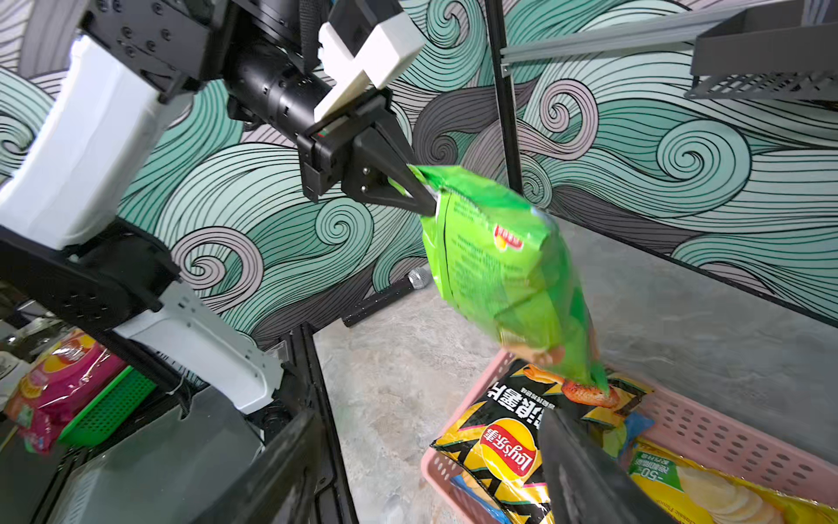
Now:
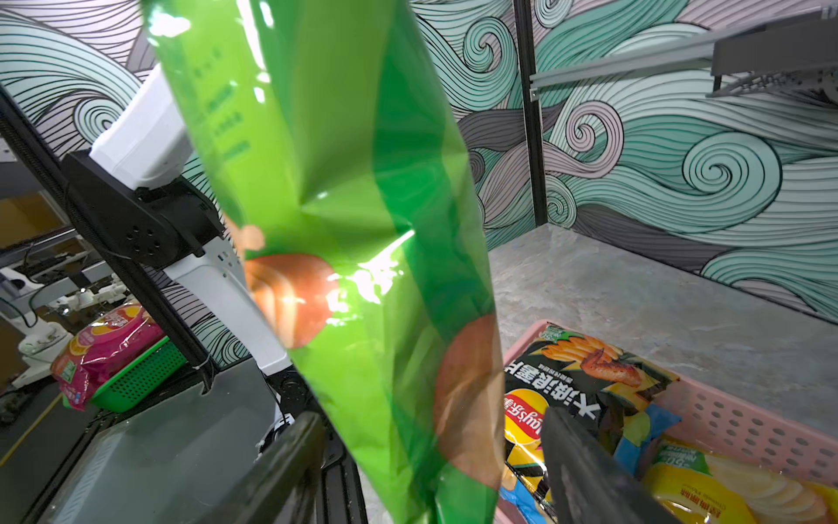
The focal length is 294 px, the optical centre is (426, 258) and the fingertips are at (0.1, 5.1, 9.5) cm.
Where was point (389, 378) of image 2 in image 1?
out of view
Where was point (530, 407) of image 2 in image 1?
[515, 439]
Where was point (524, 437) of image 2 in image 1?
[510, 473]
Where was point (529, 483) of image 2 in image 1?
[516, 519]
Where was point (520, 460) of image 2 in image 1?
[508, 497]
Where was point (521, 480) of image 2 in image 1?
[509, 513]
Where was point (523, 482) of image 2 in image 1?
[512, 516]
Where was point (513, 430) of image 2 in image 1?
[498, 464]
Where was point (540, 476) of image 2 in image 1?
[528, 514]
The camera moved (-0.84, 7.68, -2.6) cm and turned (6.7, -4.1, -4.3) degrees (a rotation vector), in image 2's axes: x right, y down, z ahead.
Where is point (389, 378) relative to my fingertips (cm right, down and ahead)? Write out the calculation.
Match in image 1: out of view, so can't triangulate
Estimated depth ≈ 6.7 cm
Right of the camera ≈ -0.8 cm
Down from the camera ≈ 2.5 cm
Offset = (right, down, depth) − fingertips = (-0.8, 2.5, 6.7) − (0.1, 5.1, 9.5) = (-0.9, -2.6, -2.8) cm
Would closing now pinch that exact spot? no
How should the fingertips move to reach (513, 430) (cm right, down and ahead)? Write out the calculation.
Match in image 1: (498, 464)
Lens distortion: small
Corrected for the turn = (498, 464) rotated by (-6.7, 4.1, 4.3) degrees = (510, 532)
Parallax in y = 532 − 430 = 102 px
Pixels from centre = 532 − 258 = 274 px
Depth = (focal length × move down − pixels from centre × move ahead) ÷ parallax = (294 × 7.68 − 274 × (-2.6)) ÷ 102 = (2257.92 − (-712.4)) ÷ 102 = 2970.32 ÷ 102 = 29.1 cm
Right of the camera ≈ 8.6 cm
Down from the camera ≈ 15.8 cm
Offset = (right, down, depth) − fingertips = (8.6, 15.8, 29.1) − (0.1, 5.1, 9.5) = (8.5, 10.7, 19.6) cm
Would closing now pinch that exact spot? no
